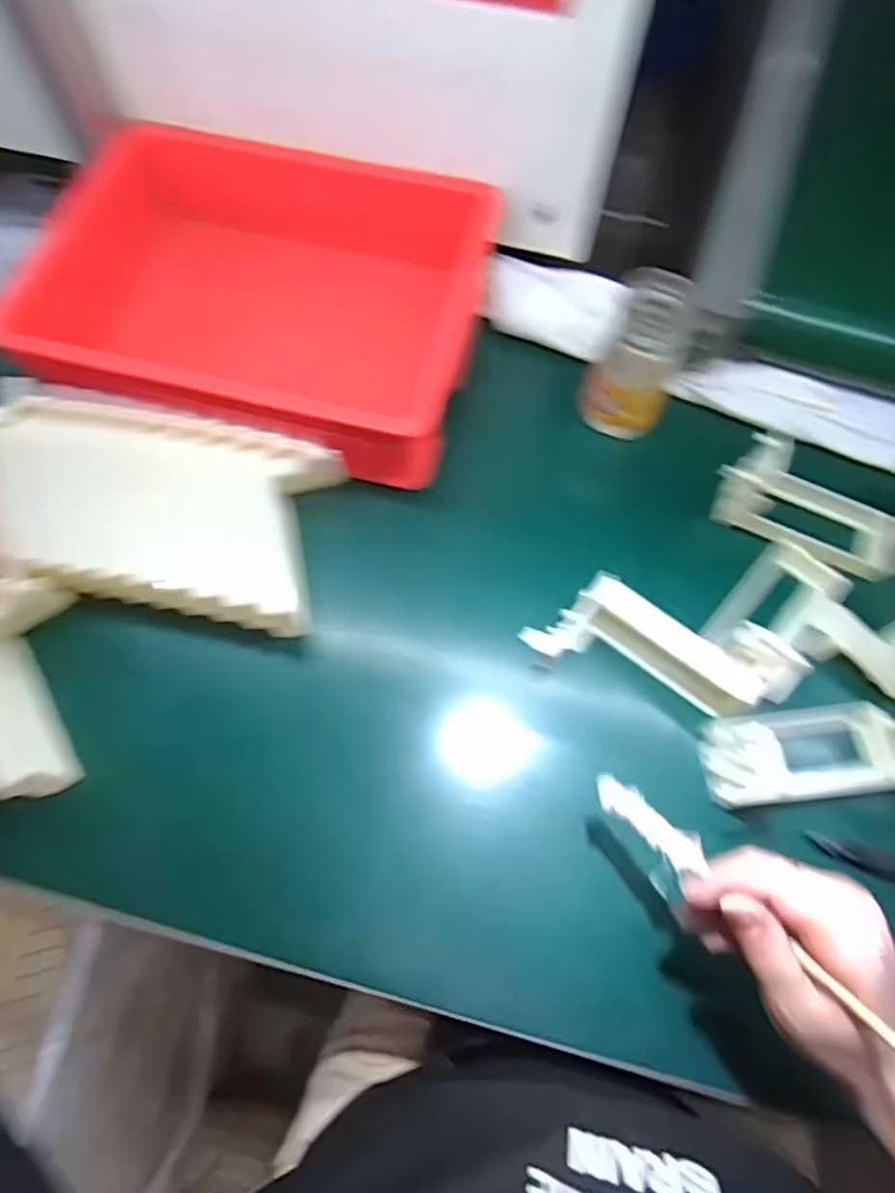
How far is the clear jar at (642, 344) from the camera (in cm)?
50.4
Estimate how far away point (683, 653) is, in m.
0.41
